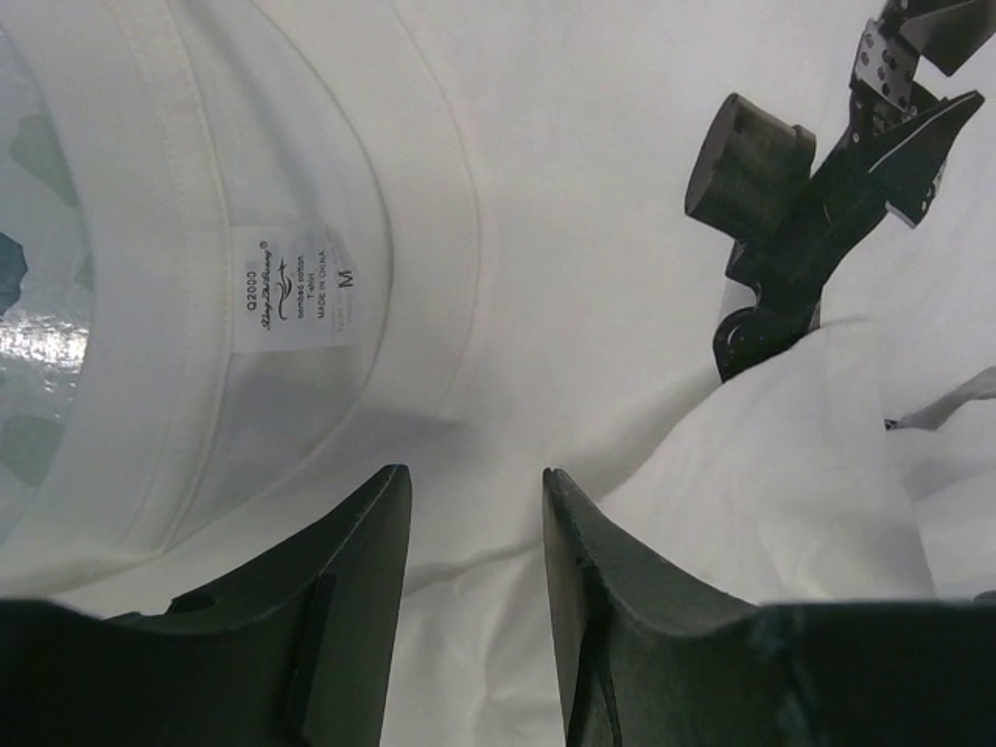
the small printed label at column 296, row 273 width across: 0.027 meters
